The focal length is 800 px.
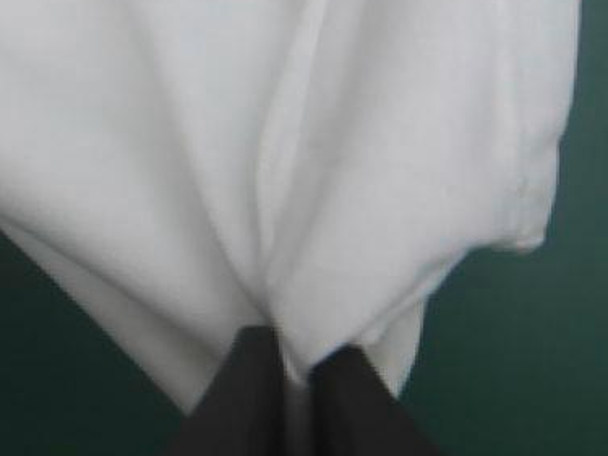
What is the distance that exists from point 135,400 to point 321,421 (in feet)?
0.605

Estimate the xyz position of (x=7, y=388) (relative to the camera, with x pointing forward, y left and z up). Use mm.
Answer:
(273, 100, -54)

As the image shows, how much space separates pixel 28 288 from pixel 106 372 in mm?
38

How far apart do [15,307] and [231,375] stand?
18.7cm

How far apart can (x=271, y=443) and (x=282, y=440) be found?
24 millimetres

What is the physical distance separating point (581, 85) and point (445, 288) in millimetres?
74

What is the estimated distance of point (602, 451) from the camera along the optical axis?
263 millimetres

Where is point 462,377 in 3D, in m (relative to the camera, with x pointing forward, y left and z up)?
(0.261, -0.050, -0.047)

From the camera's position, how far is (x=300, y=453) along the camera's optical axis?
0.117 meters

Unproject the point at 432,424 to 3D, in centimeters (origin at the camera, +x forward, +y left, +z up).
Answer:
(26.5, -4.1, -6.3)

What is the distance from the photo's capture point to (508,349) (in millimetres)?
258

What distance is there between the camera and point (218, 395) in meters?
0.098

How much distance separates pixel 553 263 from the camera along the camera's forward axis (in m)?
0.251

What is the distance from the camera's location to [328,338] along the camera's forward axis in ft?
0.368

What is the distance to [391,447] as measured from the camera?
0.087 meters

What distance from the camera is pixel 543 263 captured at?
0.824 feet

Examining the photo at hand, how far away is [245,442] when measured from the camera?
88 mm
